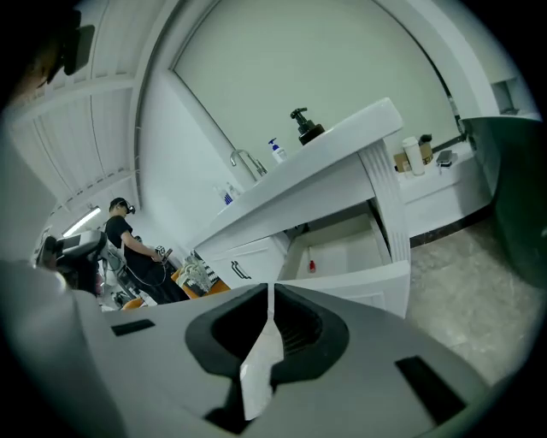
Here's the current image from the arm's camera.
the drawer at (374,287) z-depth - 0.115 metres
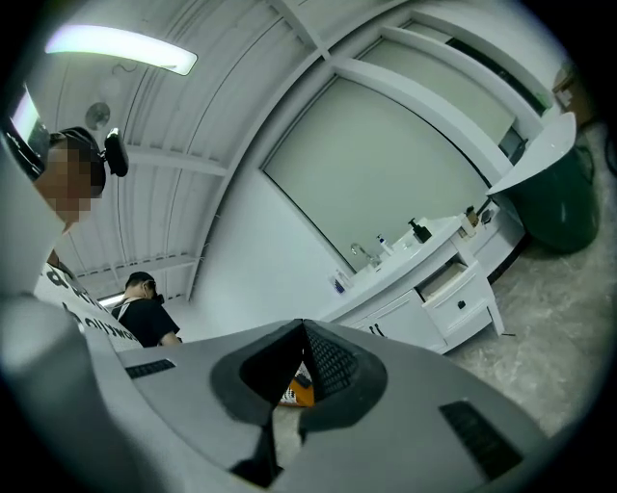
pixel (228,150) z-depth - 1.526 metres
